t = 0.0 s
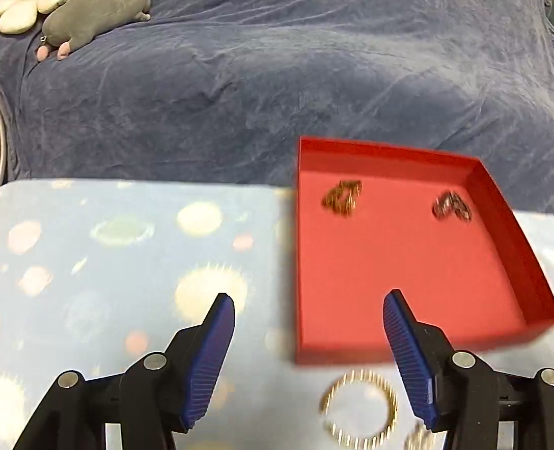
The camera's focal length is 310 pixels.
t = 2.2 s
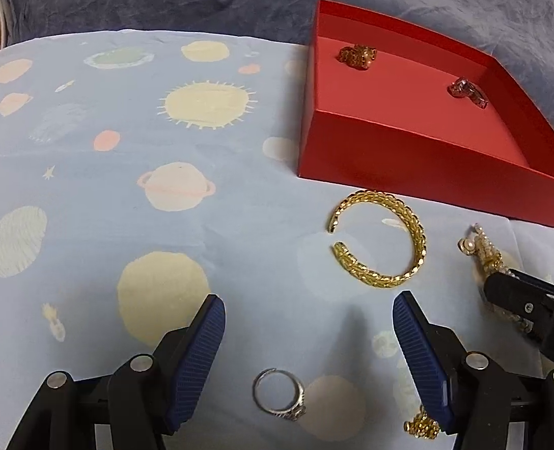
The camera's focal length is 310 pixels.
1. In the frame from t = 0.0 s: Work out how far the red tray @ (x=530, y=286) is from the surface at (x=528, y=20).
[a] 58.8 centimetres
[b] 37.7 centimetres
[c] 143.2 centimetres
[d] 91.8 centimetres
c
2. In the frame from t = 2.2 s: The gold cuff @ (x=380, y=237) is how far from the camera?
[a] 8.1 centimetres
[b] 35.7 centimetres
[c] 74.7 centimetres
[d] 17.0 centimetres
d
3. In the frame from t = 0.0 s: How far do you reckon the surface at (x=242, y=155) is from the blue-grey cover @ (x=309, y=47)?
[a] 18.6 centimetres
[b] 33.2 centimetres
b
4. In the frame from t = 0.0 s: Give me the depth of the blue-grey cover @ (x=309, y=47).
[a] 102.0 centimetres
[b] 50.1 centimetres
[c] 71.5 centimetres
c
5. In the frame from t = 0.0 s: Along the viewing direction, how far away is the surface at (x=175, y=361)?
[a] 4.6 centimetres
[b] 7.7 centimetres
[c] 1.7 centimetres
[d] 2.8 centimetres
b
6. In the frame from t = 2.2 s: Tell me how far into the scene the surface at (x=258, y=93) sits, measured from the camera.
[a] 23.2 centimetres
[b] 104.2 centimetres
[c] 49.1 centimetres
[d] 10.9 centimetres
a
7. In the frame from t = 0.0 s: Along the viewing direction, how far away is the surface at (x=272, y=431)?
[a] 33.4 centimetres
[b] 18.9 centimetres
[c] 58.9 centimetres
b
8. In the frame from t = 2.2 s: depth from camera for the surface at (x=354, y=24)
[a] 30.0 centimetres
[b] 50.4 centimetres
a
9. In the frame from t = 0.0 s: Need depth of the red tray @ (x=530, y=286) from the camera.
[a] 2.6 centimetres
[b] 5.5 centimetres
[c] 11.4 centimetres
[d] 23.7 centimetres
d
